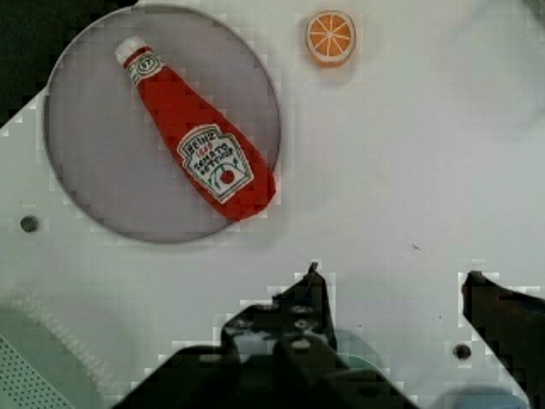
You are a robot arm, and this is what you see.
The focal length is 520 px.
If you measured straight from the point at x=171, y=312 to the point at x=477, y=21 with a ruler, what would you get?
45.5 cm
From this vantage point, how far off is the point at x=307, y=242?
56.4 cm
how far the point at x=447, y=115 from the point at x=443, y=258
15.6 cm
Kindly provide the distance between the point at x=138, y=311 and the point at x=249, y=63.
28.8 cm
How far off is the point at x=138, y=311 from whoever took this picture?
56.3 cm
